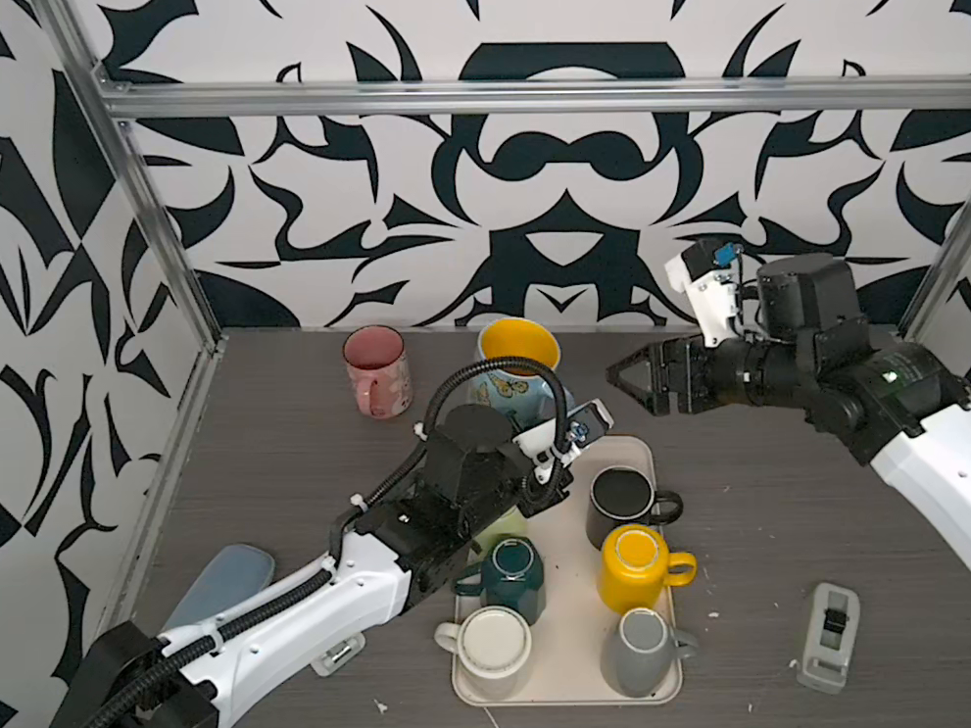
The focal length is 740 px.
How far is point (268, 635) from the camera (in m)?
0.485
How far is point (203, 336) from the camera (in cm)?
125.2
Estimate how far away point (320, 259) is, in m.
1.176
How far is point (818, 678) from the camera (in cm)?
85.3
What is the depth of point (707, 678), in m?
0.869
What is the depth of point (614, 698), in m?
0.856
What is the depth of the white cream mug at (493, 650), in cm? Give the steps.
Real size ≈ 8.9 cm
Endpoints: (458, 673), (528, 627)
Size in pixels = √((528 − 458)² + (673 − 627)²) = 84 px
Depth = focal length × real size / size in pixels = 740 × 8.9 / 84 = 78.4 cm
